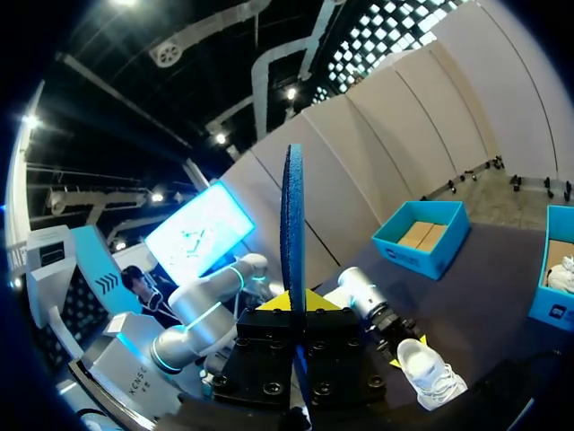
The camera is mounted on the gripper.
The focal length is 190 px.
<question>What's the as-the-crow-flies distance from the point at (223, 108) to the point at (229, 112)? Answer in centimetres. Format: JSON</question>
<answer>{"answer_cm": 21}</answer>
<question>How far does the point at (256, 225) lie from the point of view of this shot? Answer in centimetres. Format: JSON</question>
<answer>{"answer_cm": 213}</answer>
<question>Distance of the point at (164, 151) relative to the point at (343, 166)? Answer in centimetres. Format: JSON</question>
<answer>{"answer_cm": 444}</answer>
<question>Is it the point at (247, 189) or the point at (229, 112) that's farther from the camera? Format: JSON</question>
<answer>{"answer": "point at (229, 112)"}</answer>
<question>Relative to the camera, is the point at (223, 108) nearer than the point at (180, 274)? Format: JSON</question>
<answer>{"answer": false}</answer>
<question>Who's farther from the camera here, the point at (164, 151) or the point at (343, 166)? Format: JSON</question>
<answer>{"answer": "point at (164, 151)"}</answer>
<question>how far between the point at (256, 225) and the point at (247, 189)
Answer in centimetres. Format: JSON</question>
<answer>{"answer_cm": 42}</answer>
